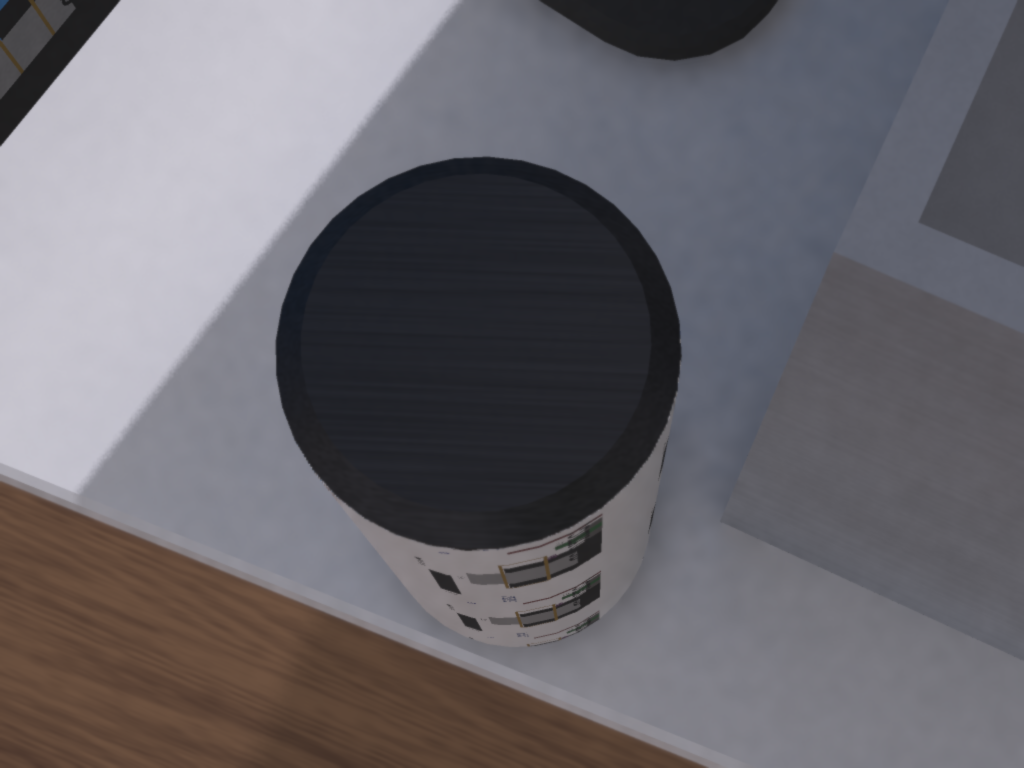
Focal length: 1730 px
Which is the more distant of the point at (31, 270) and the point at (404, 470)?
I think the point at (31, 270).
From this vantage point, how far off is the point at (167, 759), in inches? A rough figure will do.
I'd say 44 inches.
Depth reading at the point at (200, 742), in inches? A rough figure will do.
44 inches.
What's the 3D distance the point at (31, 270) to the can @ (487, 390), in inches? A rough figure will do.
Somewhere around 7 inches.
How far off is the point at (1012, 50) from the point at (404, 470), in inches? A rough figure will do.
Around 8 inches.
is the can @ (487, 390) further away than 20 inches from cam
No
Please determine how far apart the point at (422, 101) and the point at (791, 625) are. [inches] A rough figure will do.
~5 inches
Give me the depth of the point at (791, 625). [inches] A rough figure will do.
Approximately 13 inches.
